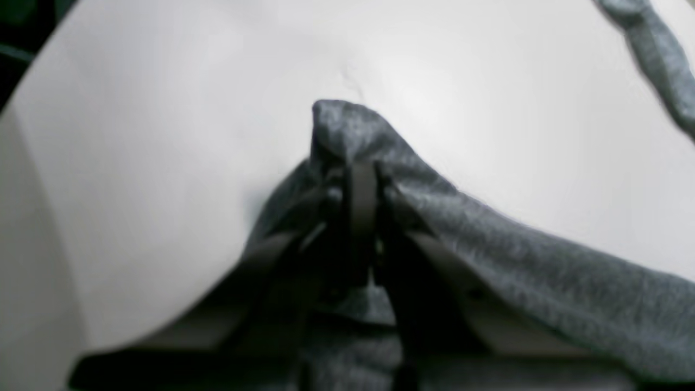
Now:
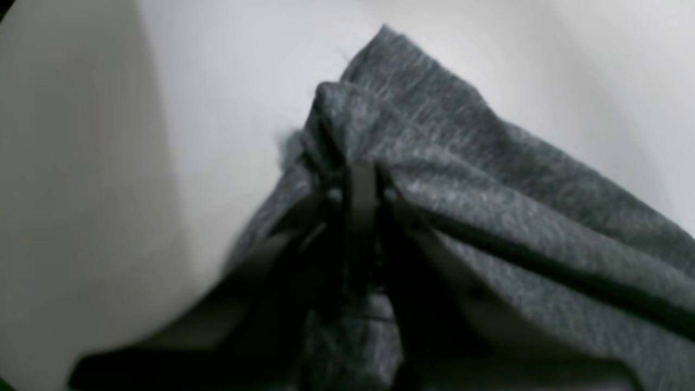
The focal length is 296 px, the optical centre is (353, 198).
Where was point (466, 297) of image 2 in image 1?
on the gripper
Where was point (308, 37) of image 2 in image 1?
[243, 213]
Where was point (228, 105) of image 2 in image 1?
[172, 292]
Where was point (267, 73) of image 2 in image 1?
[207, 254]
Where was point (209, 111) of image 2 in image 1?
[155, 301]
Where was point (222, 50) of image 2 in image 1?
[166, 240]
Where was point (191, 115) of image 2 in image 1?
[139, 308]
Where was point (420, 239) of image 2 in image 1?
on the gripper
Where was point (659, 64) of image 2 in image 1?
[568, 172]
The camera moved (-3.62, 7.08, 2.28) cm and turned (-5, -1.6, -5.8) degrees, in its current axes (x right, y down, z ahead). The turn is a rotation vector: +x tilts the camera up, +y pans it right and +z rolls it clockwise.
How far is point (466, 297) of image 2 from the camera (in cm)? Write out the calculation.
Same point in image 1: it moves with the camera, so can't triangulate
Depth ≈ 6.2 cm
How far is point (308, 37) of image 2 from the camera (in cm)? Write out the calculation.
Same point in image 1: (243, 213)
Lens distortion: small
Without the rotation = (243, 213) rotated by (5, 1.6, 5.8) degrees = (253, 176)
Parallax in y = 176 - 37 = 139 px
Pixels from centre = 176 - 198 = -22 px
Depth = (focal length × move down - pixels from centre × move ahead) / parallax = (296 × 7.08 - (-22) × 2.28) / 139 = (2095.68 - (-50.16)) / 139 = 2145.84 / 139 = 15.4 cm
